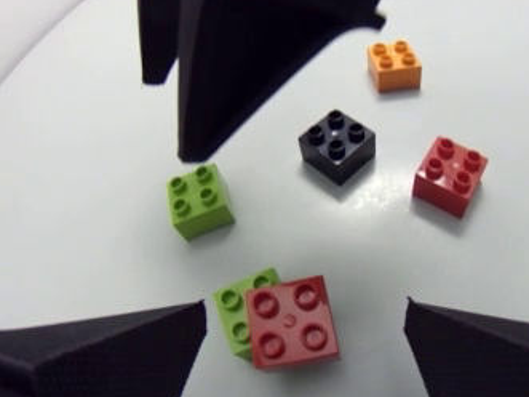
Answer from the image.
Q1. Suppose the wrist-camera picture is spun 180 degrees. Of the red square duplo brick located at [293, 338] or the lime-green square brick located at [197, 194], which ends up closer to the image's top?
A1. The red square duplo brick.

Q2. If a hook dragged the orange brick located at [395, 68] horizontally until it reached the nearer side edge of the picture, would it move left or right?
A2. Right.

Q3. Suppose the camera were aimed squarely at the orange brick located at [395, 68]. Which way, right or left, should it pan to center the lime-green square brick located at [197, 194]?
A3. Left.

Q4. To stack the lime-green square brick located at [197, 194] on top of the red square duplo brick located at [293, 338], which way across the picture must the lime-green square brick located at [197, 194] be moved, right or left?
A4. Right.

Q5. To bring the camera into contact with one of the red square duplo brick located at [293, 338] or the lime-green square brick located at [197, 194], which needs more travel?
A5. The lime-green square brick.

